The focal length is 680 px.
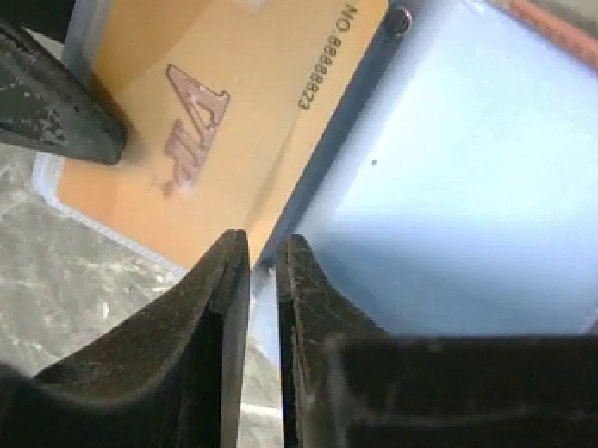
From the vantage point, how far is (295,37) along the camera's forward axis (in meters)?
0.136

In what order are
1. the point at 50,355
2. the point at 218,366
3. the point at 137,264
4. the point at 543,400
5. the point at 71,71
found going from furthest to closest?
the point at 50,355
the point at 137,264
the point at 71,71
the point at 218,366
the point at 543,400

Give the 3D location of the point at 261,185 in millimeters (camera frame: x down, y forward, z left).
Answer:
(-9, 154, 9)

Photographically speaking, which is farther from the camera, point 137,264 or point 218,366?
point 137,264

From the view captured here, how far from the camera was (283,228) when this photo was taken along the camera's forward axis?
0.159 meters

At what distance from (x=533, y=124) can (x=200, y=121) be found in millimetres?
71

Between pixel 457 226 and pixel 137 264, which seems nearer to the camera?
pixel 457 226

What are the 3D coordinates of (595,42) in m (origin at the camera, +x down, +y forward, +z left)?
(-0.033, 0.120, -0.053)

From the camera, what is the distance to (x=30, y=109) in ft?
0.475

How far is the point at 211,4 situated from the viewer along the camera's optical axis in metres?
0.137

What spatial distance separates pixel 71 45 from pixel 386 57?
0.237 ft

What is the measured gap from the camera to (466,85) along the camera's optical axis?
12.6cm

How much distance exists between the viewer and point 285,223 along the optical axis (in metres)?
0.158

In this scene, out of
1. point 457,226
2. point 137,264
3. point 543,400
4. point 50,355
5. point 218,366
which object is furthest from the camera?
point 50,355

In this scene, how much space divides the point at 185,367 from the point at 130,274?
5.78 inches

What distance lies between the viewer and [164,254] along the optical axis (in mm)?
173

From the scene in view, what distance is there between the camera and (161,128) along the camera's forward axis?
0.509 feet

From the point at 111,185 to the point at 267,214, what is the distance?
41mm

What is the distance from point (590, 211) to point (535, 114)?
0.063 feet

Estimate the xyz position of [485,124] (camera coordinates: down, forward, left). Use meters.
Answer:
(-0.019, 0.125, -0.035)

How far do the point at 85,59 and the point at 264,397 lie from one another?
10.1cm

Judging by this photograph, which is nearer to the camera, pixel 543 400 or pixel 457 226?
pixel 543 400

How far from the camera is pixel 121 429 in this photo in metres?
0.047
